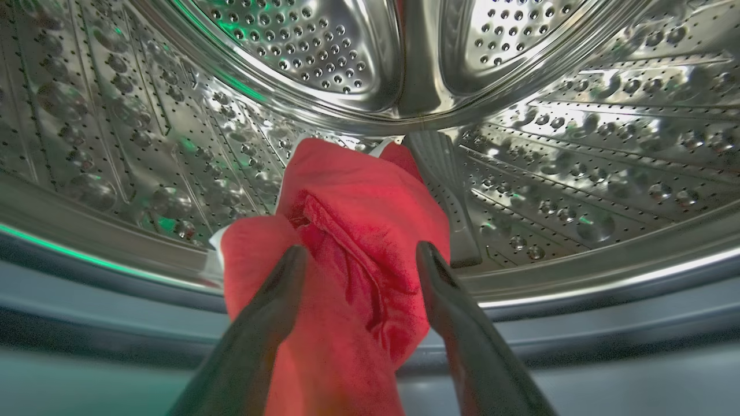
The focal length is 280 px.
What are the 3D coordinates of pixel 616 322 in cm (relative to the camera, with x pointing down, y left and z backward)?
(5.5, -11.3, -12.5)

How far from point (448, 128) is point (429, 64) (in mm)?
77

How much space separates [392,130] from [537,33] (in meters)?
0.18

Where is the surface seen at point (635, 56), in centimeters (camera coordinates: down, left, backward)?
(-13.2, -23.8, -24.0)

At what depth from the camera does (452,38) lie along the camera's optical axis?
27.7cm

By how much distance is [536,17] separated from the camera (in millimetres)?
261

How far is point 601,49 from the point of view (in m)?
0.26

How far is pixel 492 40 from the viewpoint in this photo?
279mm

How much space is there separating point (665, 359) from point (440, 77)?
0.29 m

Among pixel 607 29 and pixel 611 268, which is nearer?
pixel 611 268

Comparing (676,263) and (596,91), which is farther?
(596,91)

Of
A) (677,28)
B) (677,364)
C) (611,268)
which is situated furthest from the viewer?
(677,28)

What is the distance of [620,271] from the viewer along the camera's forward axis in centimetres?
13.5

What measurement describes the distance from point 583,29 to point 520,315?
281 millimetres

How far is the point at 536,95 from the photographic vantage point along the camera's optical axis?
0.29 metres

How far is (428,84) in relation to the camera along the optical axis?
0.32 metres

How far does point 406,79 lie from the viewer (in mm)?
313
